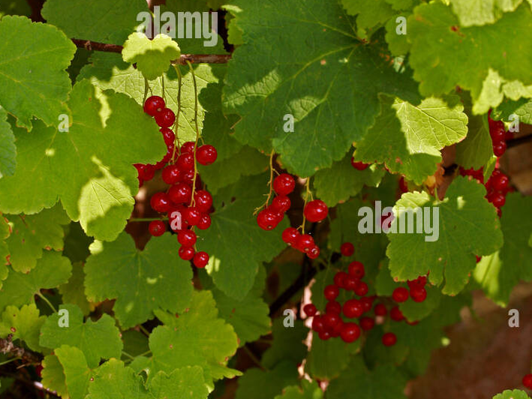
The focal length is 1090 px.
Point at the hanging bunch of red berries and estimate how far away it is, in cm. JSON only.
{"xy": [181, 186], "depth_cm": 48.8}
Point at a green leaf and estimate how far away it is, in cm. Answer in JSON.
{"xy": [302, 72], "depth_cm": 43.4}
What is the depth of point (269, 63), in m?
0.435
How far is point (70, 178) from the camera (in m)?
0.463
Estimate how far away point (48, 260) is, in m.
0.529
